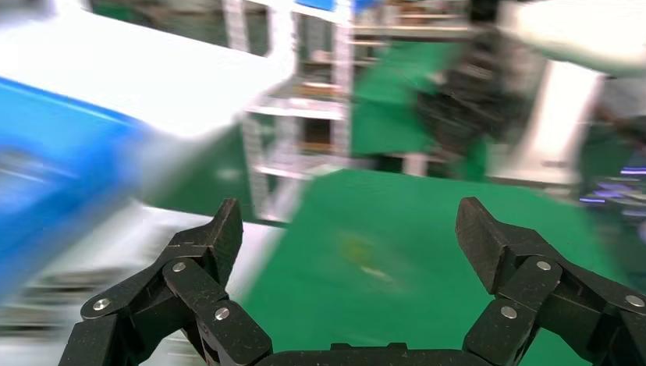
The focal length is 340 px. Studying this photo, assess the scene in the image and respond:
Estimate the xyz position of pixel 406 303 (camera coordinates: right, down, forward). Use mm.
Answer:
(133, 193, 539)

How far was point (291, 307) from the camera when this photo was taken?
55.0cm

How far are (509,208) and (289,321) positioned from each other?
0.52 m

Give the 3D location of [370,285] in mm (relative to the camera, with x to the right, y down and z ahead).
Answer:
(82, 174, 576)

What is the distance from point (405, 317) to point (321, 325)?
129 mm

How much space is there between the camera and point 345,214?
2.442ft

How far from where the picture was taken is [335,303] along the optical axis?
0.55 metres

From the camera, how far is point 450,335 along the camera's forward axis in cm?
48.8

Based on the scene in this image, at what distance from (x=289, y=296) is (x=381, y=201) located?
31.9 centimetres

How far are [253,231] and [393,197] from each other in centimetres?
38.5

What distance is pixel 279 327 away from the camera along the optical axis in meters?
0.52

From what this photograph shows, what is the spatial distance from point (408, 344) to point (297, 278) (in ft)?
0.71

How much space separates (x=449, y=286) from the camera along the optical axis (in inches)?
22.13

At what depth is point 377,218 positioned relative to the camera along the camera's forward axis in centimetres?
72.9

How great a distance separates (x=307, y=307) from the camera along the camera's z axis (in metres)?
0.55

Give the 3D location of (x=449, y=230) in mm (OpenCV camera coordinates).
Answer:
(254, 96, 677)

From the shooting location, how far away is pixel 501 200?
746 mm
